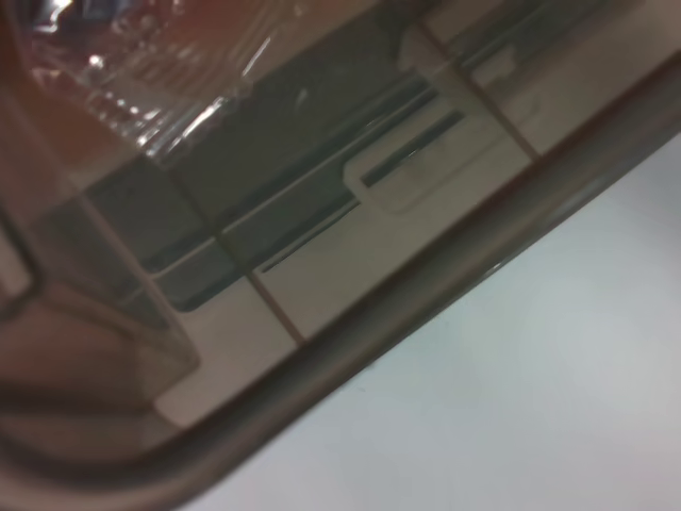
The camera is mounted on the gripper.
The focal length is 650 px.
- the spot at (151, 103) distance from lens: 3.7 in
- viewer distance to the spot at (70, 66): 3.7 in
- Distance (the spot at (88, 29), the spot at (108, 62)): 0.2 in
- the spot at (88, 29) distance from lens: 3.7 in
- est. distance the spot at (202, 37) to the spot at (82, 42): 0.7 in
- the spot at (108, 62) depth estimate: 3.7 in
